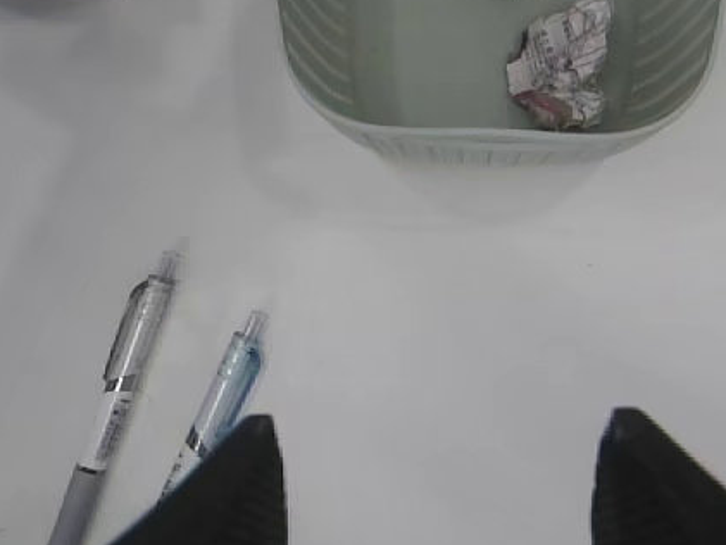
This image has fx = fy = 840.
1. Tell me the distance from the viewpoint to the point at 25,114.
Depth: 40.0 cm.
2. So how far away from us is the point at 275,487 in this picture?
Around 11.4 cm.
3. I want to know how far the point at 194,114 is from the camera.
39.0 cm, roughly.
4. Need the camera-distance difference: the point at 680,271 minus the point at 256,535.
Roughly 25.2 cm.
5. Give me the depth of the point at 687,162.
Maybe 36.1 cm.
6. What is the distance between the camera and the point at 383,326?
It's 36.9 cm away.
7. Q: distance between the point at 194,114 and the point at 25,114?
Best guess: 7.6 cm.
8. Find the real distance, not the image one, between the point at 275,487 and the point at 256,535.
Somewhere around 1.0 cm.
